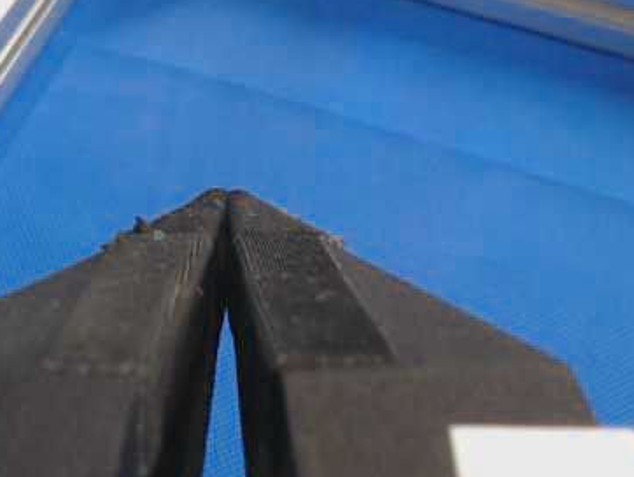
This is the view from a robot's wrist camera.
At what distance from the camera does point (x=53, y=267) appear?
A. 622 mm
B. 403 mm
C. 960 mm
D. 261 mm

D

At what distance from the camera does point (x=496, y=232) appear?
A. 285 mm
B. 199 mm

A

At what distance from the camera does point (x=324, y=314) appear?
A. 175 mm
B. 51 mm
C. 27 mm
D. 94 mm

D

